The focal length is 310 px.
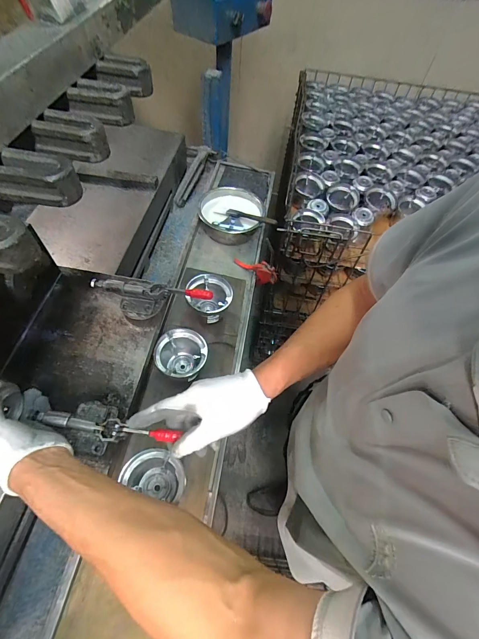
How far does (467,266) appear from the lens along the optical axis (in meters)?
0.217

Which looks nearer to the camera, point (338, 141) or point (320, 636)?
point (320, 636)

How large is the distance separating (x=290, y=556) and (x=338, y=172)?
0.931 m

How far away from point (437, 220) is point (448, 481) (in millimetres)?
206

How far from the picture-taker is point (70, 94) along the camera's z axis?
0.970 feet

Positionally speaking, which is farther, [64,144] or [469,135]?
[469,135]

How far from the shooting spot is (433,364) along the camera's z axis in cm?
21.4

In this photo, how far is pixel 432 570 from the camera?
0.549ft

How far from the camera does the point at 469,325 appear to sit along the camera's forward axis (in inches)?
7.87

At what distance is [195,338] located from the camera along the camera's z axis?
22.74 inches

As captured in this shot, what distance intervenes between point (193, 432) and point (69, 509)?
13.1cm

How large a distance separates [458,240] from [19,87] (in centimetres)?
36.1

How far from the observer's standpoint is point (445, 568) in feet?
0.533

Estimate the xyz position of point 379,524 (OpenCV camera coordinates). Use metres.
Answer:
(0.095, 0.139, 0.210)

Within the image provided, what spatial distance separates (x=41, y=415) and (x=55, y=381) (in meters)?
0.099

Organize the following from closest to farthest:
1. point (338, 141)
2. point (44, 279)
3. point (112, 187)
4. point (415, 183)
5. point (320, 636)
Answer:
point (320, 636) < point (44, 279) < point (112, 187) < point (415, 183) < point (338, 141)

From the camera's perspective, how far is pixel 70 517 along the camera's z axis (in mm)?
283

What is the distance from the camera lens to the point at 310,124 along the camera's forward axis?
3.347 feet

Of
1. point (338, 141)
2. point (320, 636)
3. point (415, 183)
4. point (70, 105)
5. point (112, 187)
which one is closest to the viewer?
point (320, 636)

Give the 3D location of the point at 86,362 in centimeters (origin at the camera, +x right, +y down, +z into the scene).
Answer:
(-23.7, 6.6, 47.7)

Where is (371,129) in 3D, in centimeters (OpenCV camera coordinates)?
(43.9, -63.3, 102.7)

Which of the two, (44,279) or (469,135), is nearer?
(44,279)

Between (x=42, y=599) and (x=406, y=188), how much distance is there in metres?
1.194
